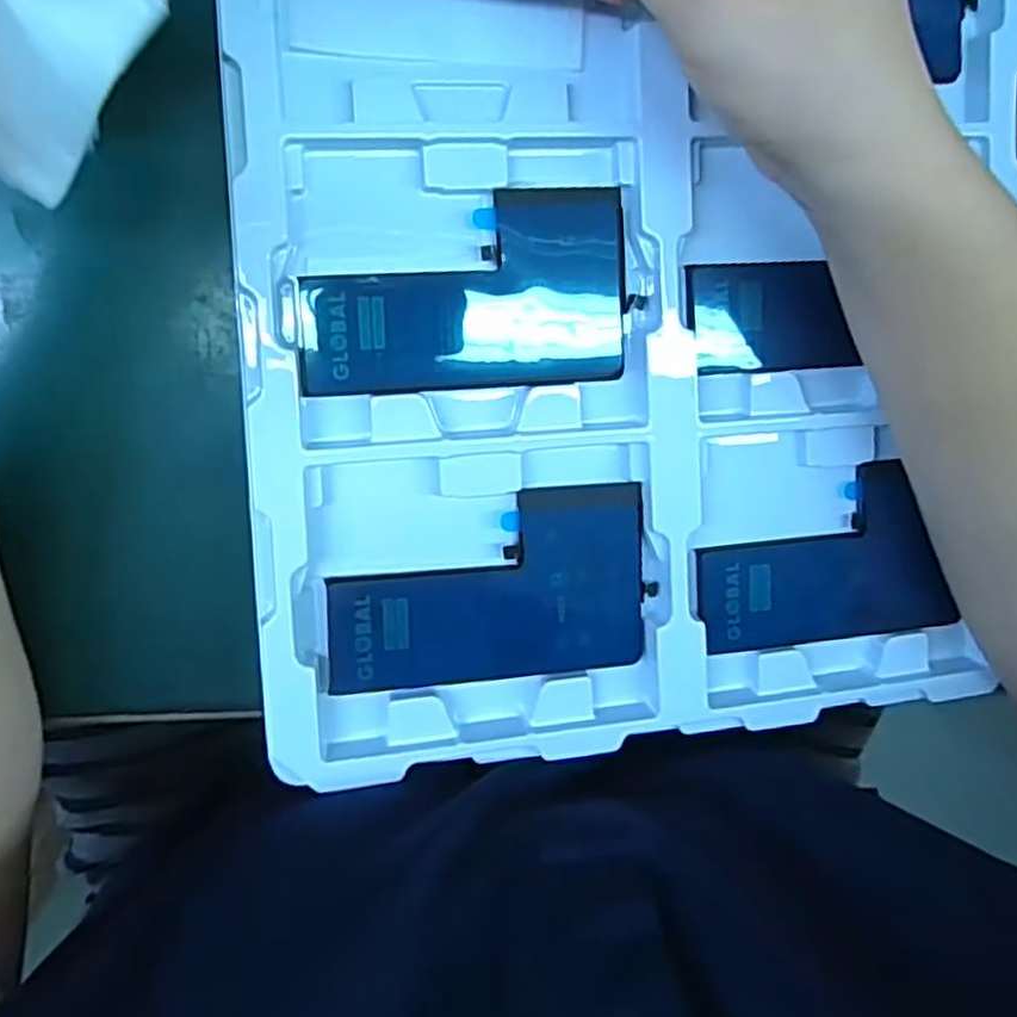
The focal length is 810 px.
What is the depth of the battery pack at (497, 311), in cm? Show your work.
Opposite edges: (300, 301), (624, 281)
True span ≈ 10.9 cm
Span in the image = sqrt((624 - 300)^2 + (301 - 281)^2) = 325 px
Depth = focal length * true span / span in the image = 810 * 10.9 / 325 = 27.2 cm
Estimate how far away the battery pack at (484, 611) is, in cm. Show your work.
Opposite edges: (326, 605), (641, 573)
True span ≈ 10.9 cm
Span in the image = sqrt((641 - 326)^2 + (605 - 573)^2) = 317 px
Depth = focal length * true span / span in the image = 810 * 10.9 / 317 = 27.9 cm
